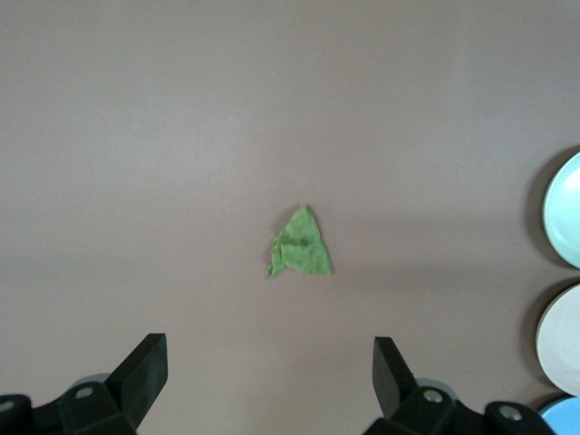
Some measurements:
distance from camera to the surface at 463,422 (centimetres)? A rough figure will do. Approximately 10 centimetres
i need the depth for the surface at 218,138
(in centimetres) A rough figure will do. Approximately 53 centimetres
Answer this for the image: the surface at 128,416 closer to the camera than the surface at 287,117? Yes or no? Yes
How much distance separates the camera from the surface at 49,211 (centimetres)? A rough figure will do. Approximately 55 centimetres
